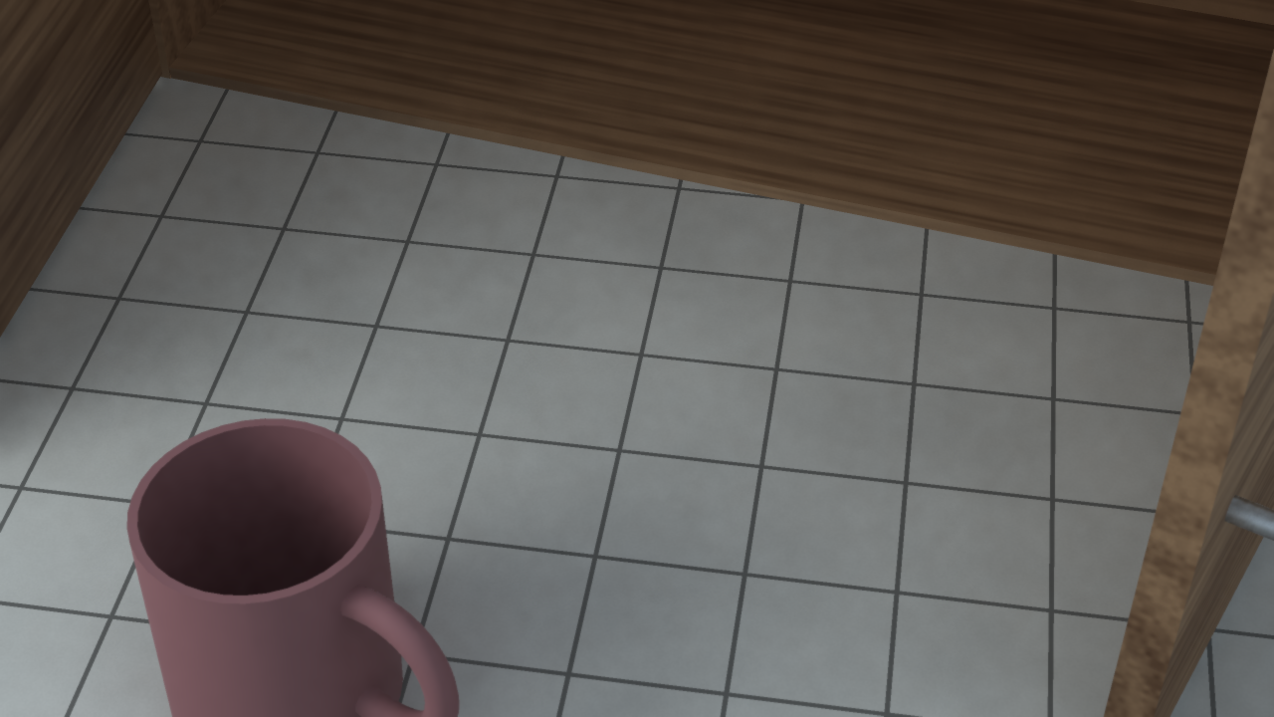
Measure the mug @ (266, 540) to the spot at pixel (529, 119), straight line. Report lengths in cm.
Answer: 27.2 cm
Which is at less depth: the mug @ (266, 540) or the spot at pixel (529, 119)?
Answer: the mug @ (266, 540)
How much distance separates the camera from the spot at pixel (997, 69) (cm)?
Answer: 89.1 cm
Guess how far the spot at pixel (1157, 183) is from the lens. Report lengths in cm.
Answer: 83.3 cm
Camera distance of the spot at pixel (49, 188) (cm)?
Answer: 79.3 cm
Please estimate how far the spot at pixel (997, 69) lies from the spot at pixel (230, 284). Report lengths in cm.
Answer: 34.2 cm
